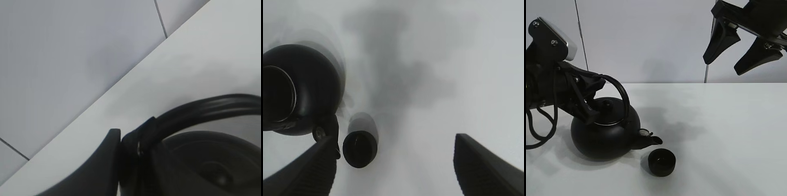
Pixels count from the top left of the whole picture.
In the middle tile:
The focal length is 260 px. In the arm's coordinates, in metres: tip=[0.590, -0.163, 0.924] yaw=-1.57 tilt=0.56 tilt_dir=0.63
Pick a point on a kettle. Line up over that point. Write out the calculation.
Kettle: pixel (297, 87)
Going straight down, the gripper lands at: (453, 135)
Gap right in the picture: about -0.142 m
Gap up in the picture: about 0.052 m
Picture right, in the arm's axes = (cos(yaw), sin(yaw)) = (cos(-1.57), sin(-1.57)) = (0.001, -1.000)
Picture up, in the arm's axes = (-sin(yaw), cos(yaw)) = (1.000, 0.001)
Move = gap right * picture right + gap up * picture up = -0.142 * (0.001, -1.000) + 0.052 * (1.000, 0.001) = (0.052, 0.142) m
Target = tip + move = (0.590, -0.163) + (0.052, 0.142) = (0.642, -0.021) m
Length of the move = sqrt(0.052^2 + 0.142^2) = 0.151 m
Lined up already (within 0.02 m)? 0.151 >= 0.02, so no
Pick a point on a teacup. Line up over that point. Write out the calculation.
Teacup: pixel (359, 148)
Going straight down, the gripper lands at: (453, 135)
Gap right in the picture: about -0.110 m
Gap up in the picture: about -0.017 m
Picture right, in the arm's axes = (cos(yaw), sin(yaw)) = (cos(-1.57), sin(-1.57)) = (0.001, -1.000)
Picture up, in the arm's axes = (-sin(yaw), cos(yaw)) = (1.000, 0.001)
Move = gap right * picture right + gap up * picture up = -0.110 * (0.001, -1.000) + (-0.017) * (1.000, 0.001) = (-0.017, 0.110) m
Target = tip + move = (0.590, -0.163) + (-0.017, 0.110) = (0.573, -0.053) m
Length of the move = sqrt((-0.017)^2 + 0.110^2) = 0.111 m
Lined up already (within 0.02 m)? 0.111 >= 0.02, so no
